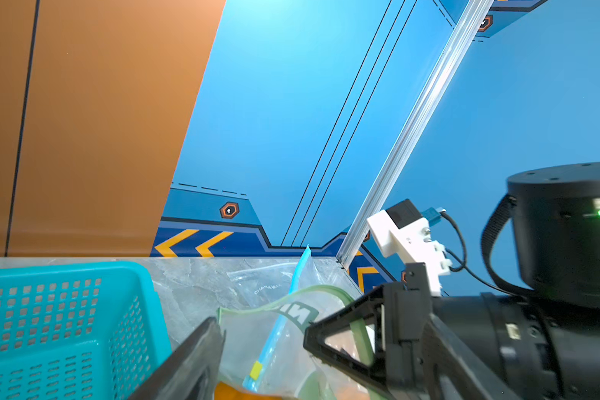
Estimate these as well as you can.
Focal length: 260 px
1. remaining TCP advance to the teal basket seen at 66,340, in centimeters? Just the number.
15.4
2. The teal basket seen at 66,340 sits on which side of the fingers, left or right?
left
